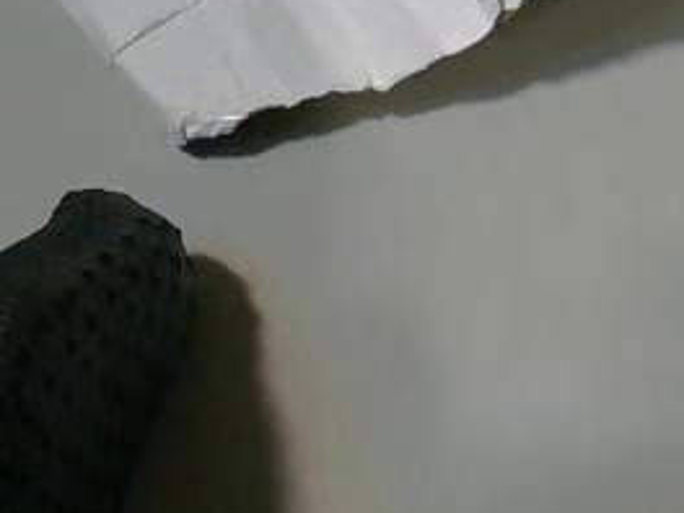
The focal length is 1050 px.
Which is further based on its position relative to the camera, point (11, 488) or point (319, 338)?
point (319, 338)

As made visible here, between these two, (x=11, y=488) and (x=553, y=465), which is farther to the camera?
(x=553, y=465)

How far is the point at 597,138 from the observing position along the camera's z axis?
10.9 cm

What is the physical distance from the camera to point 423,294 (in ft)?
0.329

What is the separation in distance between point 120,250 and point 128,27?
0.135 ft

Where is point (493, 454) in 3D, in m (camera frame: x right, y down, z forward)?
(0.013, 0.017, 0.093)

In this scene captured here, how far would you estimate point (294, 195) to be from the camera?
10.9cm

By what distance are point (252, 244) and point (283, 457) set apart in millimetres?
22

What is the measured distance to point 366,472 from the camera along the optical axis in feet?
0.308

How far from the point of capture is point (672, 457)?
0.091 metres

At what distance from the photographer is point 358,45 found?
0.363 feet

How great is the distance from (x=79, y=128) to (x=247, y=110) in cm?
1.8

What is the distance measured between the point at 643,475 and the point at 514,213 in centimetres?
2.8

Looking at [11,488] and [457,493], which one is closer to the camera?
[11,488]

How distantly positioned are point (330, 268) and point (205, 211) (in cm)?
1.4

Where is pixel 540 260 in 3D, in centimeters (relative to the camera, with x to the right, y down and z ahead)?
(1.9, 0.0, 10.1)

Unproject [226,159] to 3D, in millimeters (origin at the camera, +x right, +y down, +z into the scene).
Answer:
(-12, -10, 111)

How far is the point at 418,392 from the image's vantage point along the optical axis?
9.6cm

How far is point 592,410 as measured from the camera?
93mm

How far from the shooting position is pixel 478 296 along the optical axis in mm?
99

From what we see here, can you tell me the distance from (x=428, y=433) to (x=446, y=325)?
1.0 centimetres
